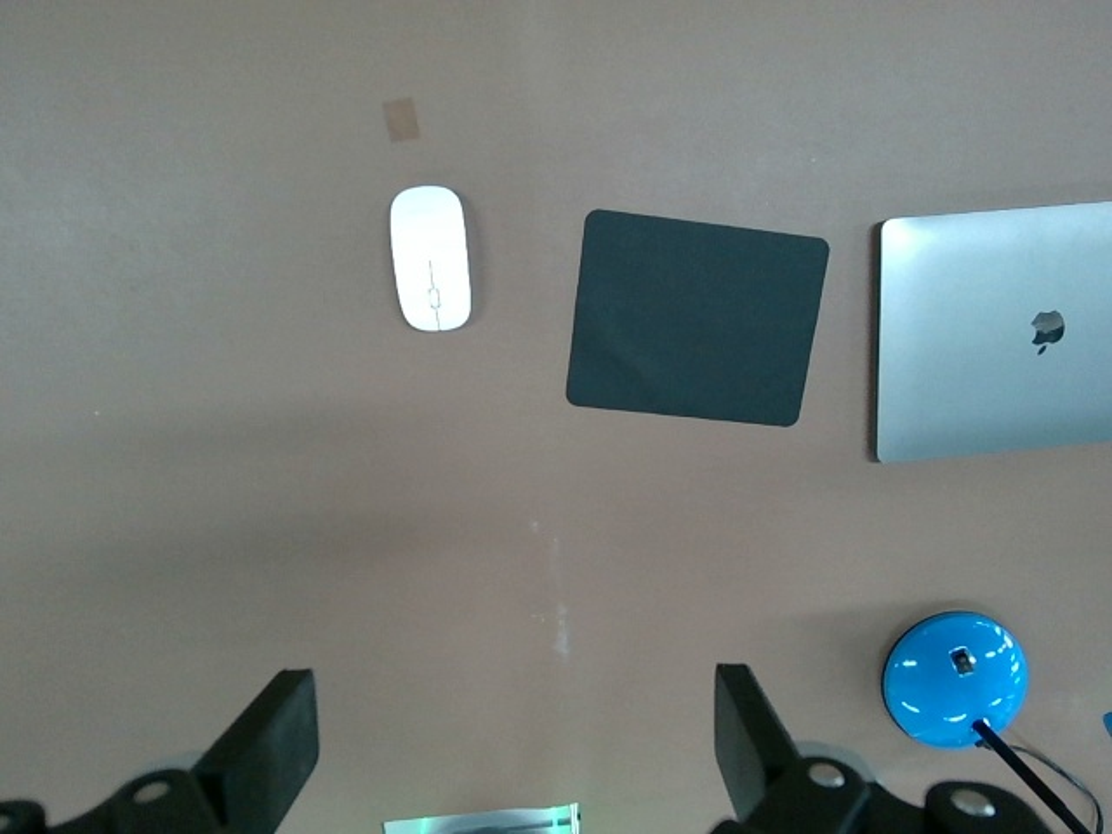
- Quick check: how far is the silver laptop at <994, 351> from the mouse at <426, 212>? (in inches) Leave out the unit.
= 19.7
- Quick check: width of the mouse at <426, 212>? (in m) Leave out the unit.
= 0.059
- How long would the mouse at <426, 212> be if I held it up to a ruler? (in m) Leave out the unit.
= 0.113
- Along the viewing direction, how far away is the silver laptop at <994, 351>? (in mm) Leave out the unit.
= 586
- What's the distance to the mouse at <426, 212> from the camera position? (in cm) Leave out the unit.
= 52.7
